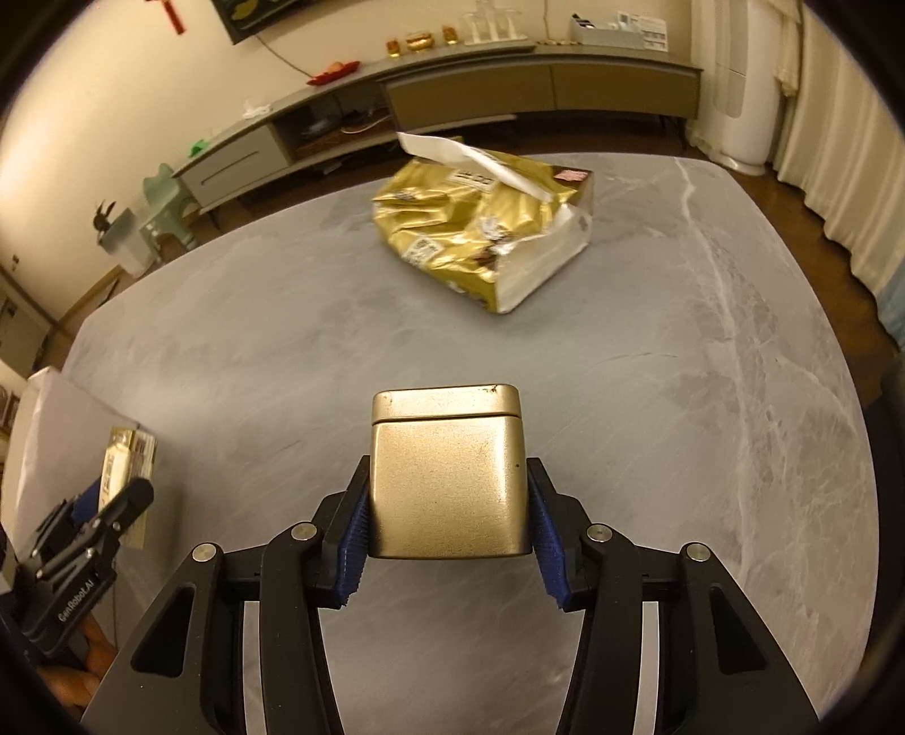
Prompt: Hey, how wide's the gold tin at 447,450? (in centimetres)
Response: 4.5 centimetres

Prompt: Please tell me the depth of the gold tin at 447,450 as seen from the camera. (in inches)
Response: 3.8 inches

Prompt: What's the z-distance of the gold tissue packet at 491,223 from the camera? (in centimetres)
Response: 18.6 centimetres

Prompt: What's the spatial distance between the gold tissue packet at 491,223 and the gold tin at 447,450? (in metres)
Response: 0.142 metres

